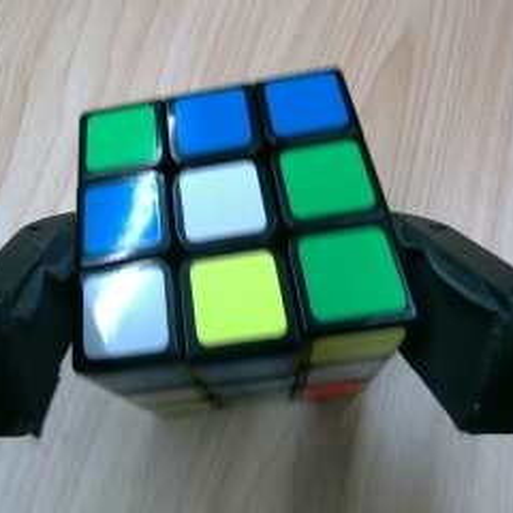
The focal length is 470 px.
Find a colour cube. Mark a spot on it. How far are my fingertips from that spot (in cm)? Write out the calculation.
Where the fingertips would meet: pixel (240, 265), depth ≈ 11.2 cm
Colour cube: pixel (246, 304), depth ≈ 7.5 cm
Forward = object depth - fingertip depth = 7.5 - 11.2 = -3.7 cm
Right of the fingertips ≈ -0.2 cm
Down from the fingertips ≈ 0.6 cm
Total distance = sqrt(forward^2 + right^2 + down^2) = sqrt((-3.7)^2 + (-0.2)^2 + 0.6^2) = 3.8 cm
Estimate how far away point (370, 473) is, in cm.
11.2
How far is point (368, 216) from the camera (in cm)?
7.9
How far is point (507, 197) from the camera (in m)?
0.138
